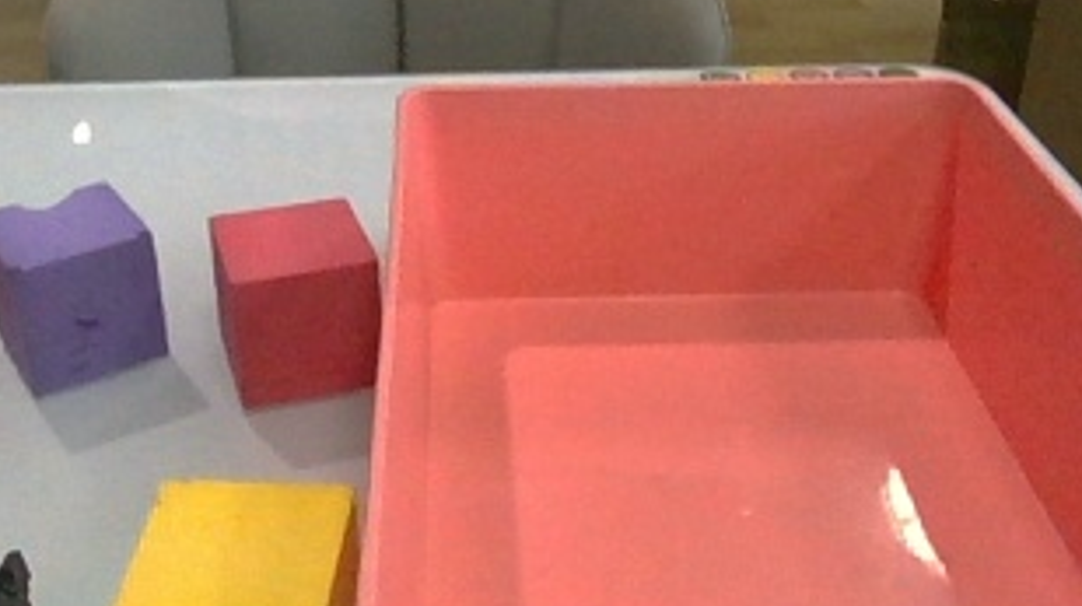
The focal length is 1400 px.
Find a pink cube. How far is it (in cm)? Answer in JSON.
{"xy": [292, 267], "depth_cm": 55.0}
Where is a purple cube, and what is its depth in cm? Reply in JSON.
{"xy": [75, 295], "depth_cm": 56.9}
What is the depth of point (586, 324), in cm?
62.1
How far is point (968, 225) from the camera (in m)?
0.59
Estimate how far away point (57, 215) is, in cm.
58.5
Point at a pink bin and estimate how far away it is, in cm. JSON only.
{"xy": [814, 467], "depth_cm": 53.4}
